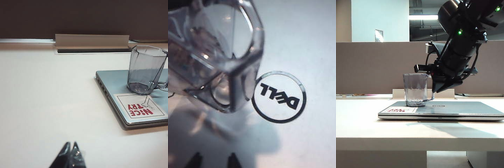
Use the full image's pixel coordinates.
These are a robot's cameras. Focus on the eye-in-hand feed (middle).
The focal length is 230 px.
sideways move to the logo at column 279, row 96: 1.5 inches to the right
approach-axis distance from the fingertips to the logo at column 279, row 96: 2.9 inches
